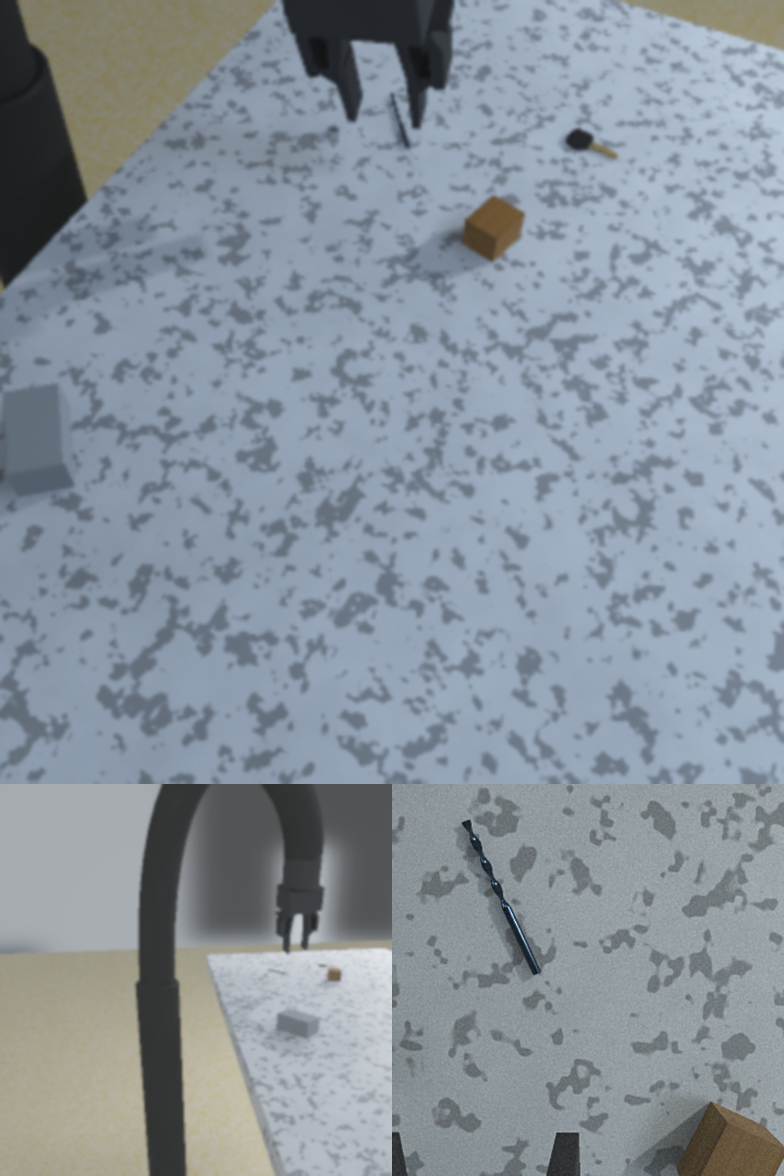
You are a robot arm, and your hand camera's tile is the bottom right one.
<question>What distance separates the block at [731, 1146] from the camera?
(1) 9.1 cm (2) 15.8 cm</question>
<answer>2</answer>
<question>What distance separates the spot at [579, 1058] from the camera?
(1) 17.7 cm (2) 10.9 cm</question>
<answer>1</answer>
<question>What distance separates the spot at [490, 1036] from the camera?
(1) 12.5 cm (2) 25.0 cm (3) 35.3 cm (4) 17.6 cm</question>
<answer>4</answer>
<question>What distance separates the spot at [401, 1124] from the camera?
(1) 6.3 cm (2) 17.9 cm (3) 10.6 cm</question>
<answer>2</answer>
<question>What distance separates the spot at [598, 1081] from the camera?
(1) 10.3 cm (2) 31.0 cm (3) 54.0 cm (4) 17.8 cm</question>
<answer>4</answer>
